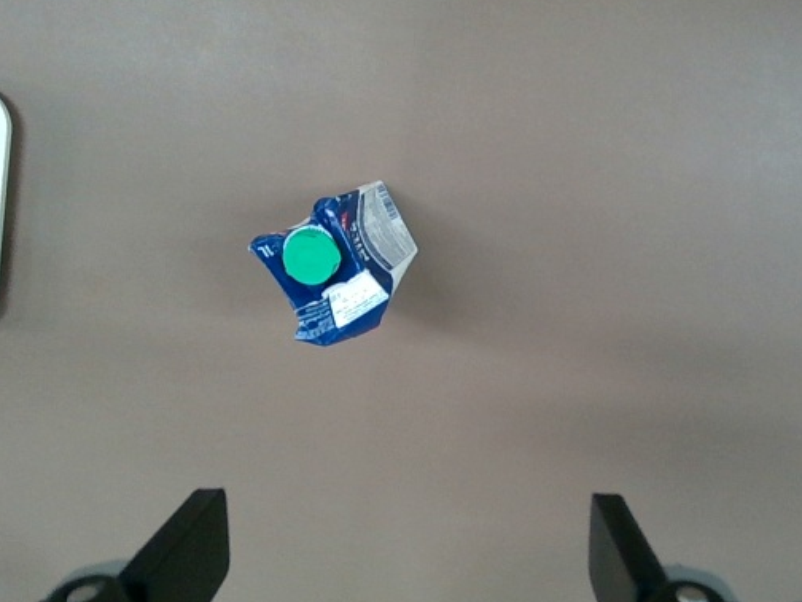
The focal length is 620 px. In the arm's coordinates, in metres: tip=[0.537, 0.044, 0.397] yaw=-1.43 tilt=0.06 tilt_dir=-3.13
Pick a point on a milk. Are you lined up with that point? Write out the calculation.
Milk: at (331, 274)
Where the gripper would land: (442, 275)
Error right in the image: about -0.059 m
Error up in the image: about 0.034 m
Image right, in the arm's axes = (cos(yaw), sin(yaw)) = (cos(-1.43), sin(-1.43)) = (0.140, -0.990)
Image up, in the arm's axes = (-sin(yaw), cos(yaw)) = (0.990, 0.140)
Move = error right * image right + error up * image up = -0.059 * (0.140, -0.990) + 0.034 * (0.990, 0.140) = (0.025, 0.063) m
Target = tip + move = (0.537, 0.044) + (0.025, 0.063) = (0.562, 0.107) m
Distance to move = sqrt(0.025^2 + 0.063^2) = 0.068 m
Lined up (within 0.02 m)? 0.068 >= 0.02, so no
